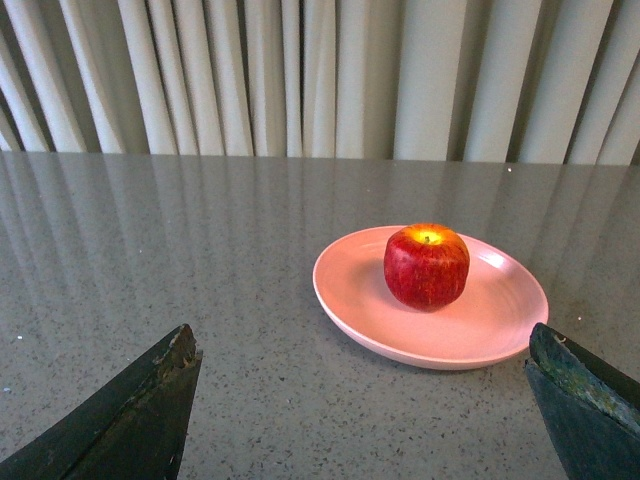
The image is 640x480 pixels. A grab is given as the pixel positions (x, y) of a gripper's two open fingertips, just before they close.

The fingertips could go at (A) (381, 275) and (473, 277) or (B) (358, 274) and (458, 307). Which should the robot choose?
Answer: A

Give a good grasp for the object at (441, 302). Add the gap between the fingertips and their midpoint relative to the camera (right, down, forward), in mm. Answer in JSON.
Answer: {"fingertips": [[372, 260], [479, 280]], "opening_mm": 90, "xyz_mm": [89, 21, 339]}

